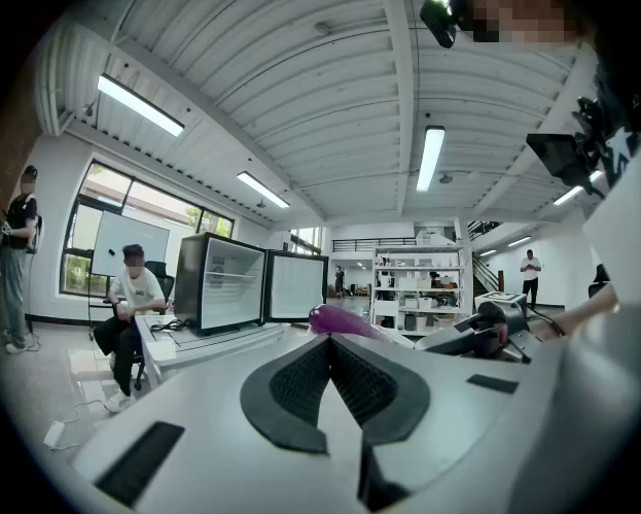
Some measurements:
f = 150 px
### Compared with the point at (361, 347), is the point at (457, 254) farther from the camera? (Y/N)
Y

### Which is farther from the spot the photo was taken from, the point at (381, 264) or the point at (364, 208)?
The point at (364, 208)

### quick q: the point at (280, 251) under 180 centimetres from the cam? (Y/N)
Y

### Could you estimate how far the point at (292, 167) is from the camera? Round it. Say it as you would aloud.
Two hundred forty-four centimetres

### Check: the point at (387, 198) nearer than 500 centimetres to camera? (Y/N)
Y

